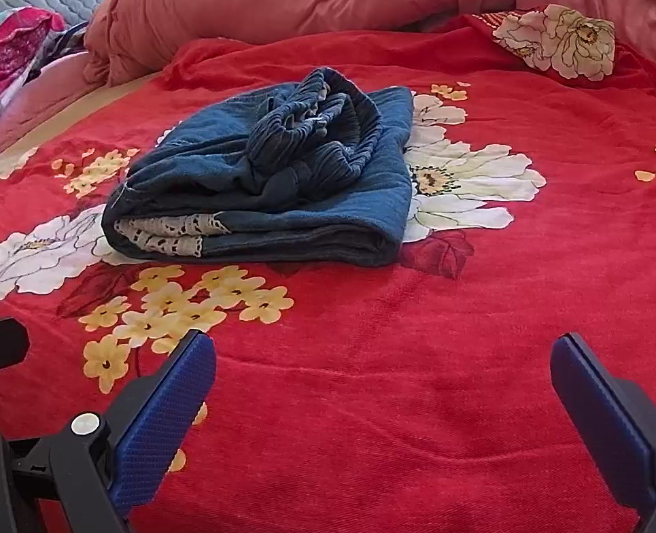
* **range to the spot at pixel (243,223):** 22 centimetres
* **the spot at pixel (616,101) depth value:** 34 centimetres
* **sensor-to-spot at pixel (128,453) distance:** 7 centimetres
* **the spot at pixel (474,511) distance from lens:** 10 centimetres
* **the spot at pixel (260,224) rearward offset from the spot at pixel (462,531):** 11 centimetres
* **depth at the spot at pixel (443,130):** 34 centimetres
